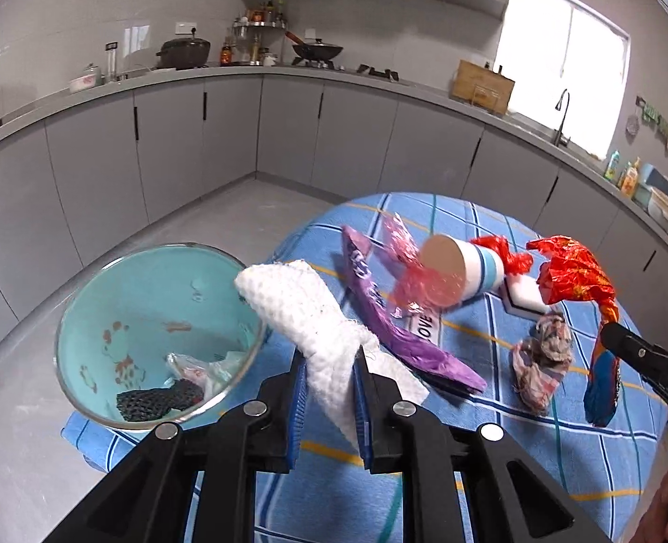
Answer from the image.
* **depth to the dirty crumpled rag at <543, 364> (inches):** 9.0
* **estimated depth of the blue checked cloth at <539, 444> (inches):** 6.6
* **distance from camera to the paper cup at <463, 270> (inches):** 9.7
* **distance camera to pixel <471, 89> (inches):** 53.2
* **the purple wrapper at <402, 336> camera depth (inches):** 8.3
